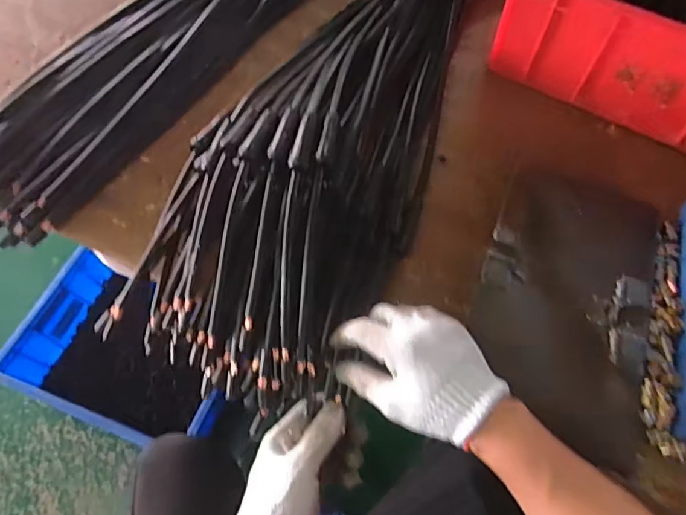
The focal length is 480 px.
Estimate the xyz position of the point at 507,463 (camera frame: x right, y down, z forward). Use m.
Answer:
(0.132, 0.164, 0.379)

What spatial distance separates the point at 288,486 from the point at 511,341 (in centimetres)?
24.8

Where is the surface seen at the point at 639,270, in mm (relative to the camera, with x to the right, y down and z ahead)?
(323, 14, 502)

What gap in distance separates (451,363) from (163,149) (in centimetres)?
41.9

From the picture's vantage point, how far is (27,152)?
54.9 cm

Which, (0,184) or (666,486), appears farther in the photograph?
(0,184)

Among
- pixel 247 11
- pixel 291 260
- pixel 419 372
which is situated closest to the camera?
pixel 419 372

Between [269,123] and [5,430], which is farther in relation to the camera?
[5,430]

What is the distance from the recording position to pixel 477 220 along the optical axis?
535mm

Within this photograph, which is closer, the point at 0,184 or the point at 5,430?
the point at 0,184

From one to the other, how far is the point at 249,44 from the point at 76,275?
0.82m

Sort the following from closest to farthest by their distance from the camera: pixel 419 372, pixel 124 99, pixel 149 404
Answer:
pixel 419 372
pixel 124 99
pixel 149 404

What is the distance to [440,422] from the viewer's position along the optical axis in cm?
39.1

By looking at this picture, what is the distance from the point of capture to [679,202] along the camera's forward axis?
54.4 cm

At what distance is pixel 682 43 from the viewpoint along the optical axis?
19.95 inches

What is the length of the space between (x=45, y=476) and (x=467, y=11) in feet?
4.22

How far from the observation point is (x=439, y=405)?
390 mm

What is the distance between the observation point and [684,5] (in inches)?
25.16

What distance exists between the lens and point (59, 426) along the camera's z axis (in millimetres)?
1173

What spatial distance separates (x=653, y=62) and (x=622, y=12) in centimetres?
7.3

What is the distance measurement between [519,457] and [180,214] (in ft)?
1.30

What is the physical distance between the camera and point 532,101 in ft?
2.13

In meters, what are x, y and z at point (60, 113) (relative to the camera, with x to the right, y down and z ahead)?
(-0.320, -0.165, 0.567)
